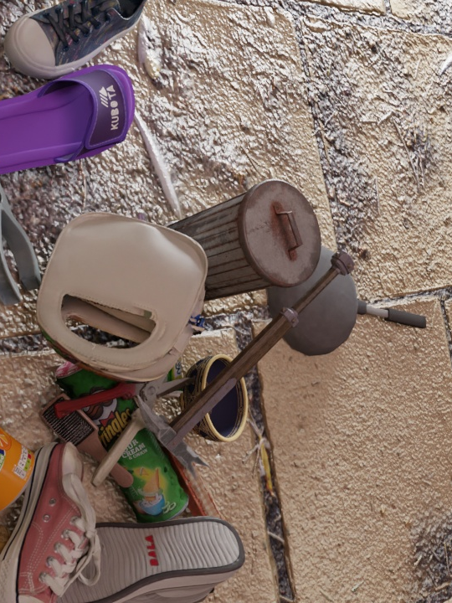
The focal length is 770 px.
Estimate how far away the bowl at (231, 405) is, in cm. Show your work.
Edge pixels: (216, 354), (216, 441)
Actual size parallel to the image plane: about 11.4 cm
Size in the image = 441 - 354 = 87 px
Distance = focal length * actual size / size in the image = 770 * 11.4 / 87 = 100.9 cm
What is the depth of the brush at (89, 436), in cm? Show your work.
Edge pixels: (47, 404), (132, 482)
Actual size parallel to the image plane: about 13.4 cm
Size in the image = sqrt((132 - 47)^2 + (482 - 404)^2) = 115 px
Distance = focal length * actual size / size in the image = 770 * 13.4 / 115 = 89.7 cm
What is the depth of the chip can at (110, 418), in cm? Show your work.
Edge pixels: (70, 363), (163, 521)
Actual size parallel to the image plane: about 22.2 cm
Size in the image = sqrt((163 - 70)^2 + (521 - 363)^2) = 183 px
Distance = focal length * actual size / size in the image = 770 * 22.2 / 183 = 93.4 cm
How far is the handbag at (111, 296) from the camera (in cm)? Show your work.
Edge pixels: (37, 297), (204, 297)
Actual size parallel to the image plane: about 19.5 cm
Size in the image = 204 - 37 = 167 px
Distance = focal length * actual size / size in the image = 770 * 19.5 / 167 = 89.9 cm
